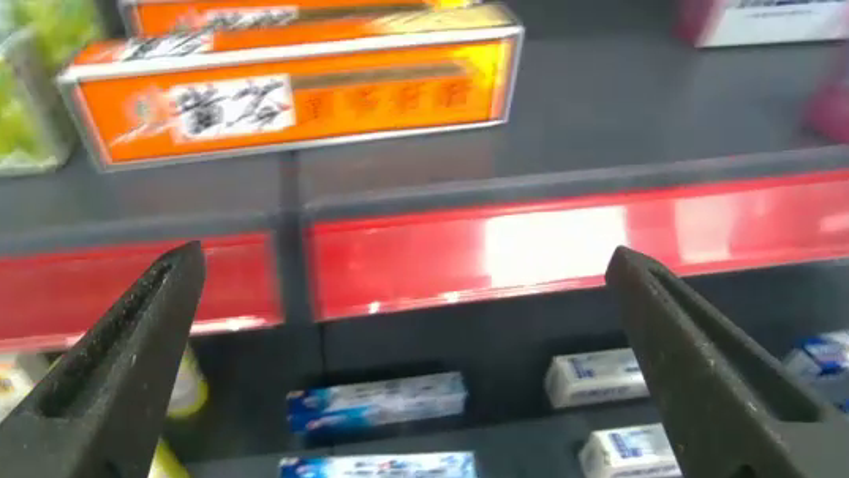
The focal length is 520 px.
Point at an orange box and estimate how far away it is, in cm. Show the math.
Location: (241, 92)
Endpoints: (73, 109), (518, 60)
Size in pixels = sqrt((518 - 73)^2 + (109 - 60)^2) = 448 px
True size ≈ 19.4 cm
Depth = focal length * true size / size in pixels = 520 * 19.4 / 448 = 22.5 cm
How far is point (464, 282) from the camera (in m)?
0.229
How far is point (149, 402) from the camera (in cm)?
9.6
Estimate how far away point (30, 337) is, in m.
0.218
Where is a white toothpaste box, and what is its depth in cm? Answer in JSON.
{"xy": [626, 456], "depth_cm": 51.9}
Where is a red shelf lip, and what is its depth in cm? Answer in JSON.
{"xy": [405, 261], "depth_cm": 22.3}
